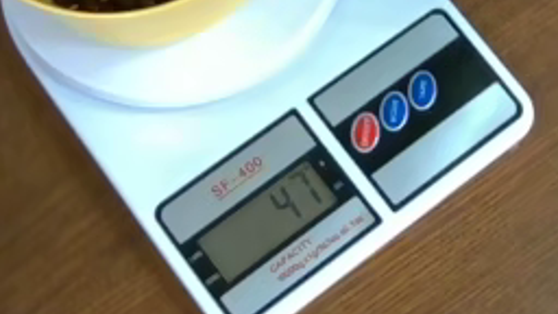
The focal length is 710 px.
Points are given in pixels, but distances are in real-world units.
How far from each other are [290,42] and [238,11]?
23mm

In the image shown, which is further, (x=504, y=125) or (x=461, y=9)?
(x=461, y=9)

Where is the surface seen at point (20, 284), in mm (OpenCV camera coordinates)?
(-103, 51, 287)

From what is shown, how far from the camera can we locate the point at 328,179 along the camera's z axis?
0.27m

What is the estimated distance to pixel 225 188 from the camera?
27.1 centimetres

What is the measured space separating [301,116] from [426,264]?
77mm

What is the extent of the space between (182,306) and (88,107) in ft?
0.28

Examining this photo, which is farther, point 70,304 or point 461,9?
point 461,9

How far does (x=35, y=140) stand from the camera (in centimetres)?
30.7

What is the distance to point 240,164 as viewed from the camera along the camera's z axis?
273 millimetres

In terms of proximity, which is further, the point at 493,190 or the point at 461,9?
the point at 461,9

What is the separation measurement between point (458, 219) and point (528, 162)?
39mm

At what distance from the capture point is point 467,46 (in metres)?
0.28

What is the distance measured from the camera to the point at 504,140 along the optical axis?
277mm

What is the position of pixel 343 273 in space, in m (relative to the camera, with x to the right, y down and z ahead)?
(0.025, 0.044, 0.266)

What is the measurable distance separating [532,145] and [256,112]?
0.380 ft

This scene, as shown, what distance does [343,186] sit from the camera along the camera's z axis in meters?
0.27

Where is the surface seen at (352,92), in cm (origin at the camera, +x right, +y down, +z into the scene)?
(2.9, -2.5, 28.0)

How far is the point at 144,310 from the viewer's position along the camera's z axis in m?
0.28

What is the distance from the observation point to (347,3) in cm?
29.1

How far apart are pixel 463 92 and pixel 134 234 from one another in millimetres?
144
